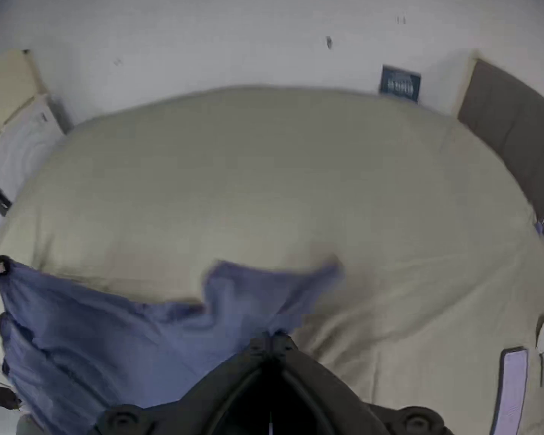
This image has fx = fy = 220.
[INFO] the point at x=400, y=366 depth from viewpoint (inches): 6.6
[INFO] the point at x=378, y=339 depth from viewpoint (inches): 7.6
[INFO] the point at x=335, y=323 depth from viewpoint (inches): 8.3
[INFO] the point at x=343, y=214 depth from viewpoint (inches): 11.9
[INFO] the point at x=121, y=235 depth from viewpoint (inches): 12.4
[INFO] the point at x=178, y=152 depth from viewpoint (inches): 18.2
